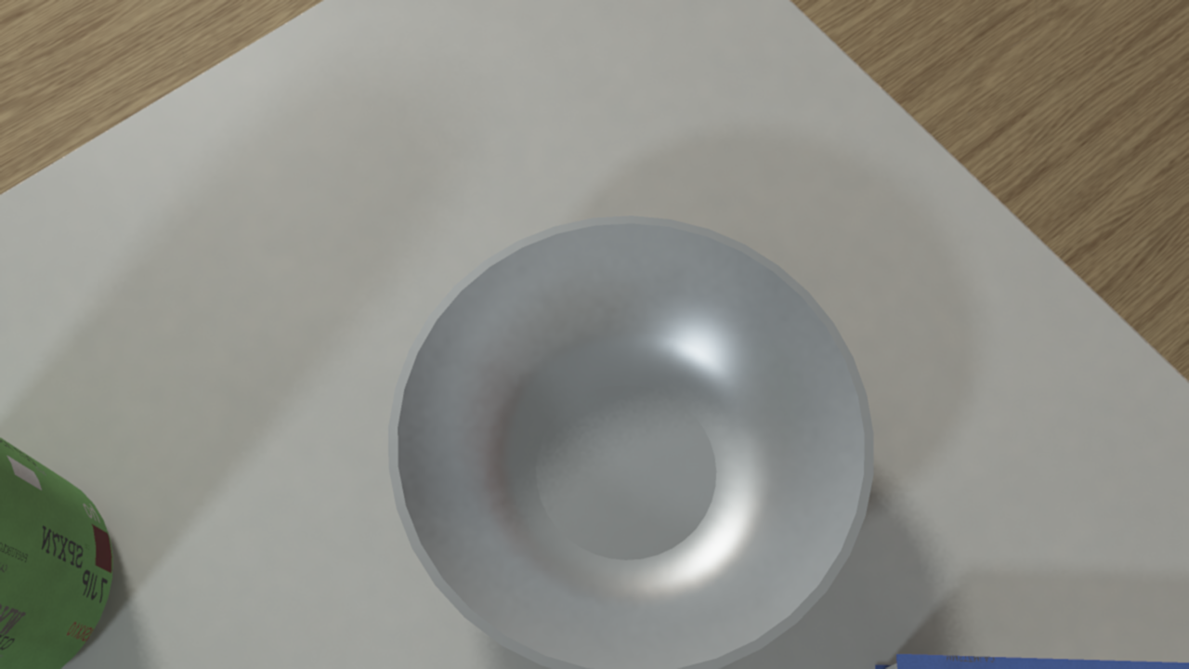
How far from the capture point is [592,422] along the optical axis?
422 millimetres

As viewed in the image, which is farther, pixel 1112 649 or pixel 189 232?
pixel 189 232

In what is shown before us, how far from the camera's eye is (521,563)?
0.39 meters

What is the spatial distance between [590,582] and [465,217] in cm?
15.1

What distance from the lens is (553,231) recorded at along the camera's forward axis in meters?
0.40

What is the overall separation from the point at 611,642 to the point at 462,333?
4.50 inches

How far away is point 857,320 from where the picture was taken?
1.451 feet

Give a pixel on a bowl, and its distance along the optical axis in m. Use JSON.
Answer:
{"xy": [631, 447], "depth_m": 0.418}

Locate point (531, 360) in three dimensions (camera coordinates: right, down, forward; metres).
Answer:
(-0.023, 0.009, 0.421)

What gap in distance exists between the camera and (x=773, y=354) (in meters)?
0.41

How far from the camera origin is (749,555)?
0.39m

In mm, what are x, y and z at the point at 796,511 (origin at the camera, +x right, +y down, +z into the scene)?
(68, 59, 392)

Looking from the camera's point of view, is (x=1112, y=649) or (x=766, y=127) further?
(x=766, y=127)

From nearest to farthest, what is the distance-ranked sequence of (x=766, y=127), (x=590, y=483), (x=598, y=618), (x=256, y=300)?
(x=598, y=618) < (x=590, y=483) < (x=256, y=300) < (x=766, y=127)

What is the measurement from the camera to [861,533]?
411mm

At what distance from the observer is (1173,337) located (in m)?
1.14

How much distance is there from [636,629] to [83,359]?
0.23 metres

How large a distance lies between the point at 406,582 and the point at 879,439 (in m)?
0.18
